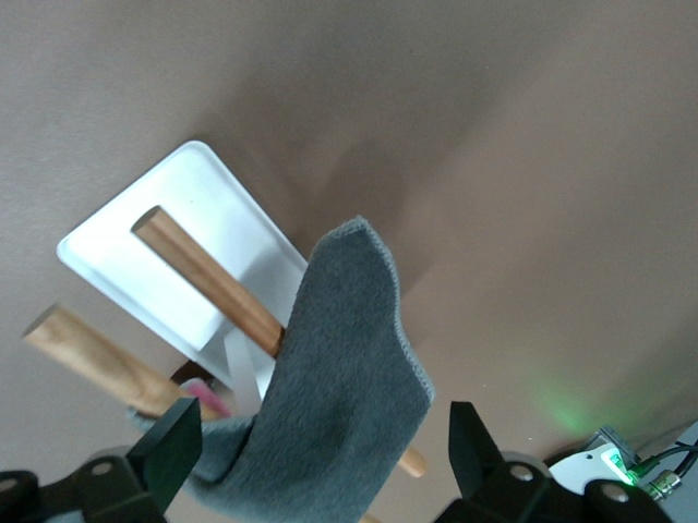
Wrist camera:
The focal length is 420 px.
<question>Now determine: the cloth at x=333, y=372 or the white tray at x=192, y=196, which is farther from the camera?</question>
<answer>I'd go with the white tray.</answer>
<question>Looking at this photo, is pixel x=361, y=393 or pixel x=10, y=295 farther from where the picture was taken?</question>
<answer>I think pixel x=10, y=295.</answer>
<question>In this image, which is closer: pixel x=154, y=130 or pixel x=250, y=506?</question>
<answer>Pixel x=250, y=506, I think.</answer>
